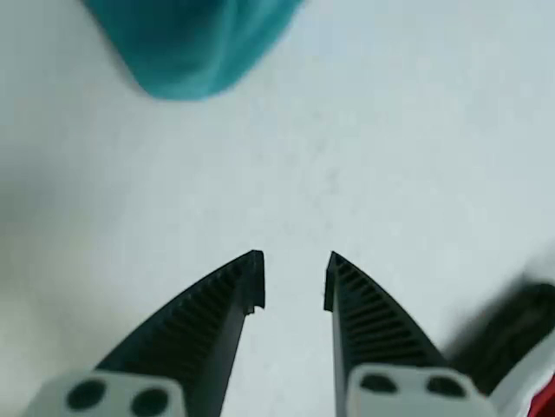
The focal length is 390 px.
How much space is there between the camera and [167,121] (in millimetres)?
231

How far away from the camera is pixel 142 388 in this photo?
0.241ft

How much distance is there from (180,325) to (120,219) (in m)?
0.156

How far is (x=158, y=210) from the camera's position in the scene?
0.774 ft

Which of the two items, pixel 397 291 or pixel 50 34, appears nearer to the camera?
pixel 50 34

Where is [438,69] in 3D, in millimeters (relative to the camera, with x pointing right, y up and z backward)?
(98, 90, -254)

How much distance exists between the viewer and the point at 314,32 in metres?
0.238

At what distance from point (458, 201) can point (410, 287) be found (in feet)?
0.222

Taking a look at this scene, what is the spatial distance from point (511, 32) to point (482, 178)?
3.83 inches

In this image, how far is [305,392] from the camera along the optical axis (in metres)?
0.266

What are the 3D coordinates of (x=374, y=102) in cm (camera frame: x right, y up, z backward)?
(5.6, 6.7, -25.0)

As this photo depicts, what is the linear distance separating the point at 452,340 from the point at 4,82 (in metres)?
0.325

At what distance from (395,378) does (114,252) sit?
20.1cm

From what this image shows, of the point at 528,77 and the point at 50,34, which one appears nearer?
the point at 50,34

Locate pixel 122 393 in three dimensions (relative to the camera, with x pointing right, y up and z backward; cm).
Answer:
(-3.0, -3.4, -7.1)

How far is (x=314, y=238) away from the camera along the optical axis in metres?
0.254

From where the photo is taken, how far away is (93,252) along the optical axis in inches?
9.15

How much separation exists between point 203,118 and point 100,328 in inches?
5.57

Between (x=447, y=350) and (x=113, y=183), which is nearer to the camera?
(x=113, y=183)

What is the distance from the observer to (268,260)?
0.822 ft

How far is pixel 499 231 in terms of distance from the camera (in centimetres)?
27.6
